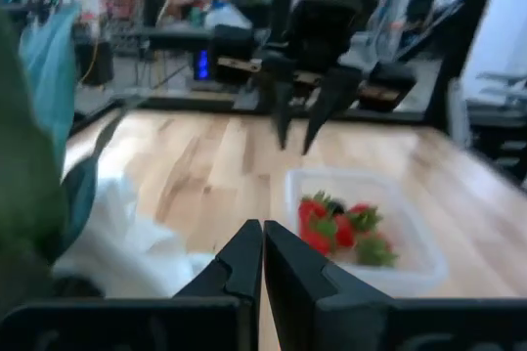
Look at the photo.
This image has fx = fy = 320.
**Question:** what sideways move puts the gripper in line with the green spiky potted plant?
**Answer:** Left: 3.5 in.

